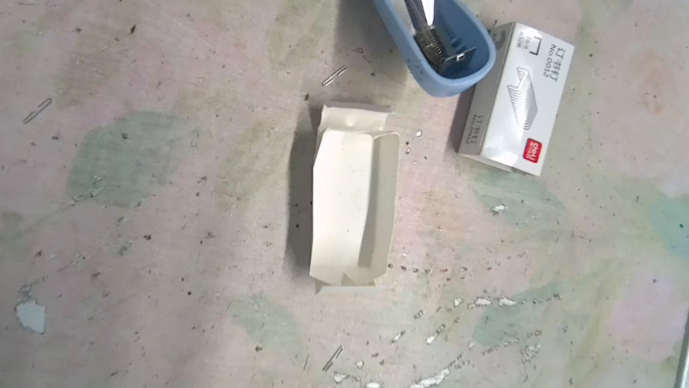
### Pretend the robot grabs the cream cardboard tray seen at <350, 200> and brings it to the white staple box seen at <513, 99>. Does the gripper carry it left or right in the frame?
right

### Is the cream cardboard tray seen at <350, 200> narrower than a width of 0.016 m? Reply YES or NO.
NO

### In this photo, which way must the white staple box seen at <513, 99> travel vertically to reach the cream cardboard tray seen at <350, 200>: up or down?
down

